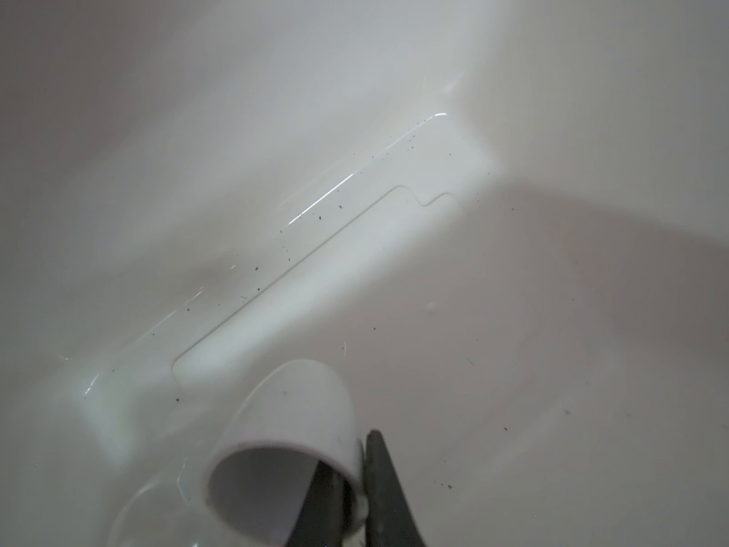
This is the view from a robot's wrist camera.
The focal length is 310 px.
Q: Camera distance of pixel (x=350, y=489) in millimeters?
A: 78 mm.
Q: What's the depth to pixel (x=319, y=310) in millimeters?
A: 178 mm.
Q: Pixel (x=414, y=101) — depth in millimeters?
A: 183 mm.
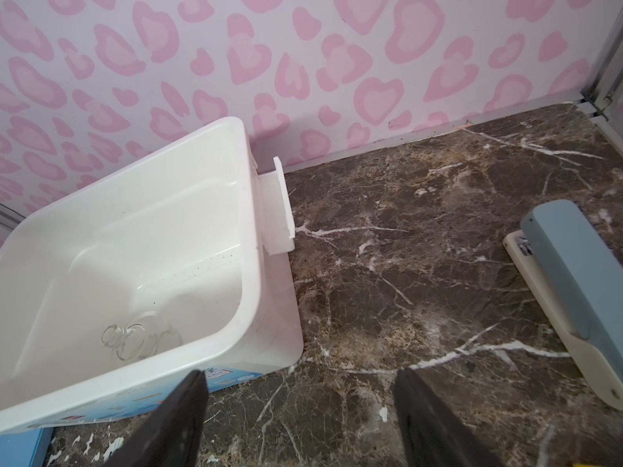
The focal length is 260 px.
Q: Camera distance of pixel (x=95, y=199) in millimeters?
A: 318 mm.
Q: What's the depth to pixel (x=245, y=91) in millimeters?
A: 400 mm.
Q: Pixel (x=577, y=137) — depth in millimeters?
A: 343 mm.
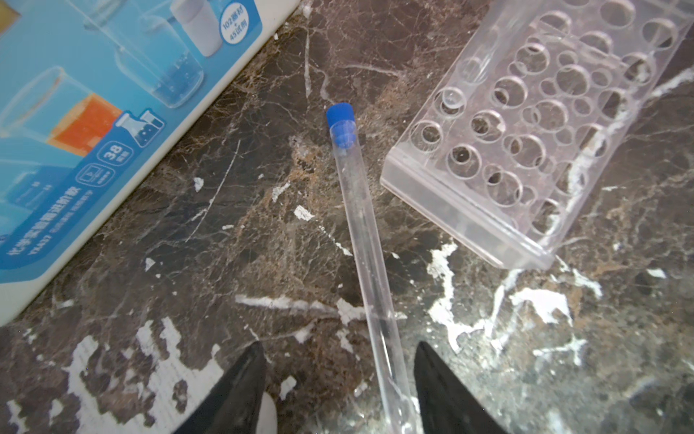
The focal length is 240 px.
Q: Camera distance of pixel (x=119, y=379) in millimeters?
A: 134 mm.
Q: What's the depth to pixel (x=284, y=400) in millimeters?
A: 125 mm.
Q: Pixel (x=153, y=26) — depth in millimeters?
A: 100 mm.
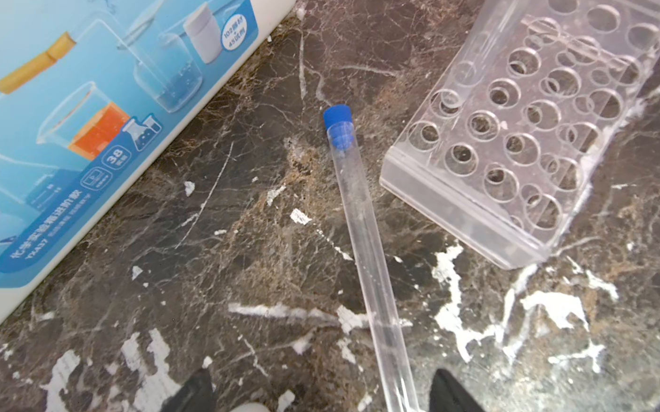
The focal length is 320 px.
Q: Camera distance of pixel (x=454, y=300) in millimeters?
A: 159 mm.
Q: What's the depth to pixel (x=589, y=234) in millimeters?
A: 163 mm.
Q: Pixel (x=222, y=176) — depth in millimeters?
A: 184 mm.
